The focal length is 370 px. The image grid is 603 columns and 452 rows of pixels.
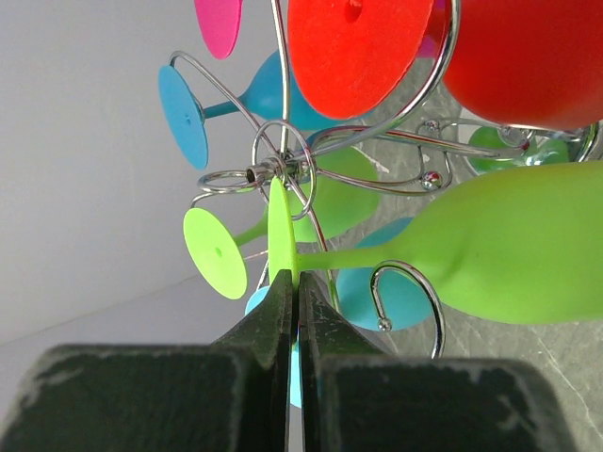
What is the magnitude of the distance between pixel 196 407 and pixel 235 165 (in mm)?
650

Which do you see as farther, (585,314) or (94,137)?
(94,137)

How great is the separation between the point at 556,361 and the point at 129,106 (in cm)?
62.0

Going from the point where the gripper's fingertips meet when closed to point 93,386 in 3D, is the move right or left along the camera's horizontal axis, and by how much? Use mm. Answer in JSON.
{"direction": "left", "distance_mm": 19}

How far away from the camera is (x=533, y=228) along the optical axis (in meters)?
0.15

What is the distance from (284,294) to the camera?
0.361ft

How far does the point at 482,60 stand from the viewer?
6.14 inches

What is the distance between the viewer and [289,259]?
0.464 ft

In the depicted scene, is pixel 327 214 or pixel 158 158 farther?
pixel 158 158

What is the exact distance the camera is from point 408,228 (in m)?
0.17

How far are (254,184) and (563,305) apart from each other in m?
0.15

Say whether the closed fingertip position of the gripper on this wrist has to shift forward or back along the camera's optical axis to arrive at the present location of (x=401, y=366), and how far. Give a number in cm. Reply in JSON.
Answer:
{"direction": "back", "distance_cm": 11.7}

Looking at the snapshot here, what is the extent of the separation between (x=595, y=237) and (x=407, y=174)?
391 millimetres

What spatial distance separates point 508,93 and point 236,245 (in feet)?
0.60

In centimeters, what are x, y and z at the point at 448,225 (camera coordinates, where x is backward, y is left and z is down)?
(-15.9, -6.4, -0.1)

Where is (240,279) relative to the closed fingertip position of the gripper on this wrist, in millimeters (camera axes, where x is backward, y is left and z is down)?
(-119, 45, 18)

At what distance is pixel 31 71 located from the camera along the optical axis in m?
0.41

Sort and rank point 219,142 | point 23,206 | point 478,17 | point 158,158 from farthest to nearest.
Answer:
point 219,142 → point 158,158 → point 23,206 → point 478,17

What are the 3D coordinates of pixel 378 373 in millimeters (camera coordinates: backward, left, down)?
(-32, -7, 13)

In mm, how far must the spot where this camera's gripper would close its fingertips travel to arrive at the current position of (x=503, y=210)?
87

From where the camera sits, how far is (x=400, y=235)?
17.0 centimetres

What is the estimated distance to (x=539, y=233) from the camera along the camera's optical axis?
0.15 meters

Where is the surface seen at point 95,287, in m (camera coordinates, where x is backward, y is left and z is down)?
(-0.614, 0.344, 0.099)

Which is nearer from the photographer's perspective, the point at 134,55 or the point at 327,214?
the point at 327,214

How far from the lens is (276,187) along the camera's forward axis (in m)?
0.16

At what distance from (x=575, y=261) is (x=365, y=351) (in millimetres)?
120

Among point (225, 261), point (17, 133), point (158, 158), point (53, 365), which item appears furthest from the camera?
point (158, 158)
